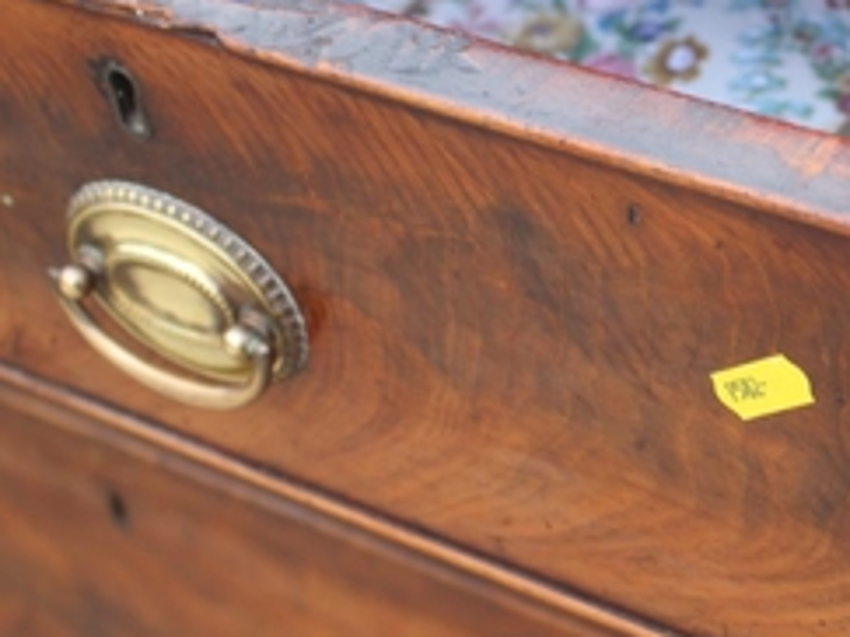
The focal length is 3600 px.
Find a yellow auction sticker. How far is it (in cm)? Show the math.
Pixel: (764, 386)
Endpoints: (715, 390), (809, 386)
Span in the image = √((809 − 715)² + (390 − 386)²) = 94 px
Real span ≈ 2.8 cm
Distance from the camera = focal length × real span / span in the image = 3600 × 2.8 / 94 = 107.2 cm
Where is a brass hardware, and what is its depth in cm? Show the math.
Pixel: (176, 295)
Endpoints: (68, 215), (292, 376)
Span in the image = √((292 − 68)² + (376 − 215)²) = 276 px
Real span ≈ 9.1 cm
Distance from the camera = focal length × real span / span in the image = 3600 × 9.1 / 276 = 118.7 cm
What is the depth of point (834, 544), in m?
1.101
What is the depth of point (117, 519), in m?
1.584
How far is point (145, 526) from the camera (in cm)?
157.5
